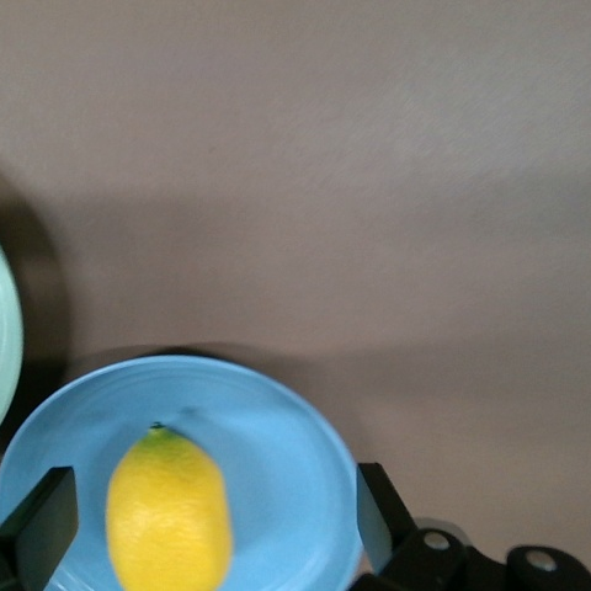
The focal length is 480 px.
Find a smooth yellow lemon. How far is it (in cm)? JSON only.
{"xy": [169, 512], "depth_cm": 21.4}
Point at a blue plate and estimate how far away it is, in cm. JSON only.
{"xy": [271, 431], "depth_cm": 26.0}
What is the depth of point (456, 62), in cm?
22.7
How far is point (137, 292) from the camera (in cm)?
25.2
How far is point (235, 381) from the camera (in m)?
0.25
